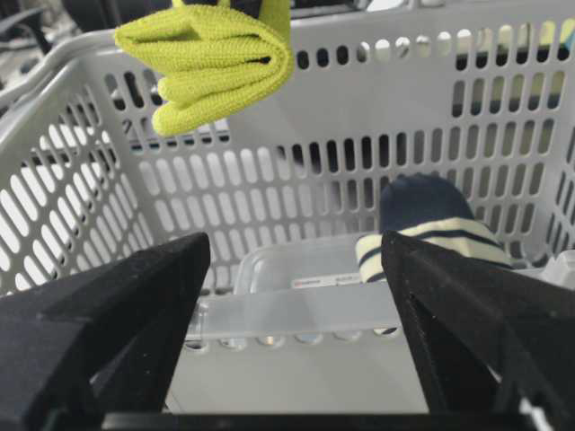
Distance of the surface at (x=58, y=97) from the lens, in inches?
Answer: 15.4
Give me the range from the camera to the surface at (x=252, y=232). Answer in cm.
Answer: 50.3
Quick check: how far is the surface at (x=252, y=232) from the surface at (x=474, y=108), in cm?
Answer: 20.5
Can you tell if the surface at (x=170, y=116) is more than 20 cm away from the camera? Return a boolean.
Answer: true
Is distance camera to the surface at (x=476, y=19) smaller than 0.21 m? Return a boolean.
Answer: false
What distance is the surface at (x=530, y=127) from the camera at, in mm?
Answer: 443
